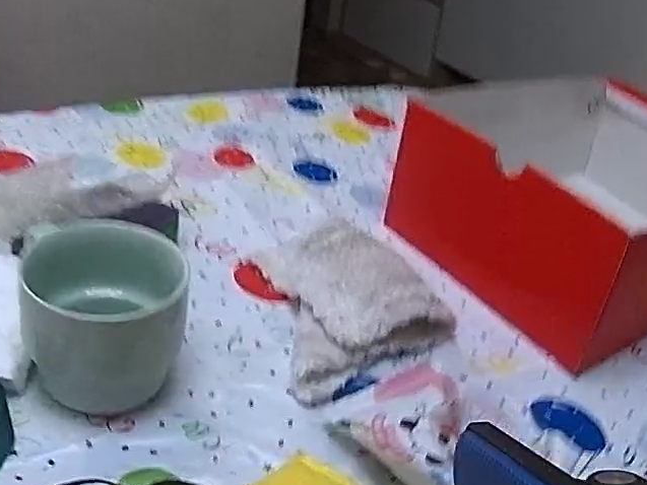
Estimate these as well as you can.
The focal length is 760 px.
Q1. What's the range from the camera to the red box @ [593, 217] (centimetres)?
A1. Around 42cm.

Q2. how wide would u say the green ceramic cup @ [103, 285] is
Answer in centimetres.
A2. Around 8cm, I'd say.

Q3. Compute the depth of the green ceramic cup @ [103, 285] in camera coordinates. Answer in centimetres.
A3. 44cm, roughly.

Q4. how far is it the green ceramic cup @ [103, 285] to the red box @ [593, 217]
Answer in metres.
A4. Best guess: 0.30m.

